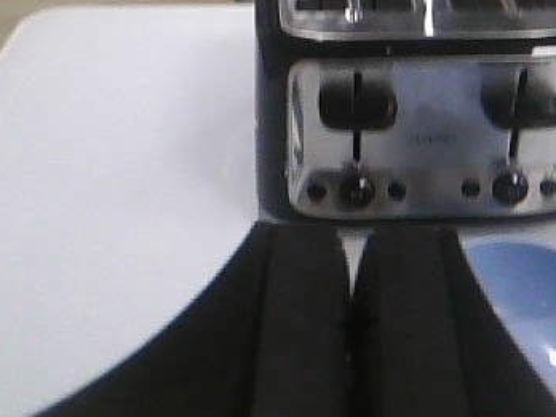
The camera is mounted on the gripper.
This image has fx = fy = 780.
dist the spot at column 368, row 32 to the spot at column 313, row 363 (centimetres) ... 46
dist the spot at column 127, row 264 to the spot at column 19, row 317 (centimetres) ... 8
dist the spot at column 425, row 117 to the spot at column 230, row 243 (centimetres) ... 19
